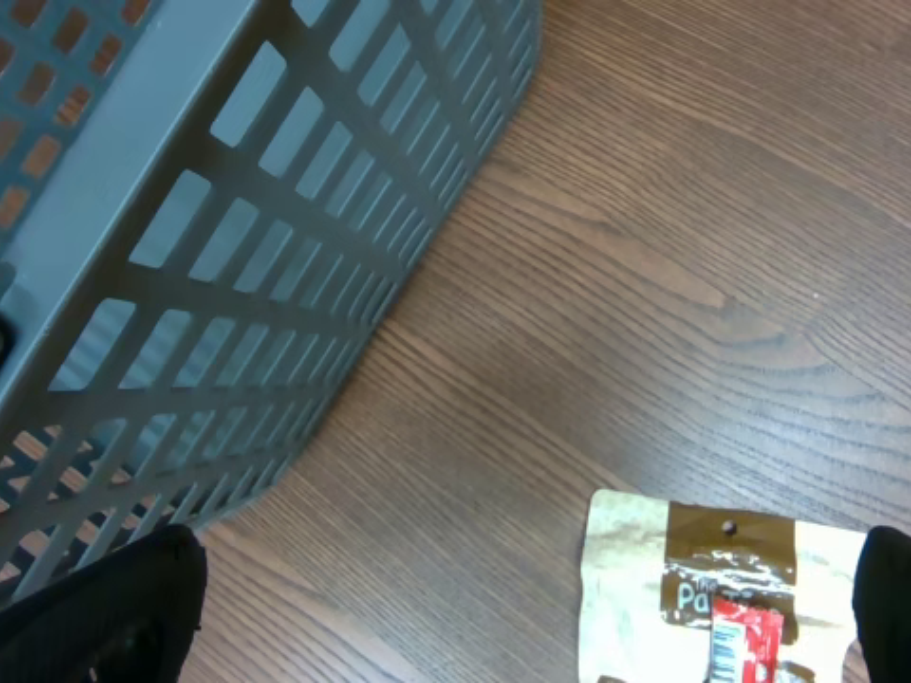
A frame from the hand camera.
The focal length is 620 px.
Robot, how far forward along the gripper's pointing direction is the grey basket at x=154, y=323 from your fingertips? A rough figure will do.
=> Approximately 8 cm.
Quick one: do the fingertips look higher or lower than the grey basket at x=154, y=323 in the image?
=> In the image, the fingertips appear lower than the grey basket at x=154, y=323.
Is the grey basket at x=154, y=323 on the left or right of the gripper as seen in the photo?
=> Going by the photo, left.
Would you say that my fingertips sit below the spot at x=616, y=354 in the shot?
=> Yes.
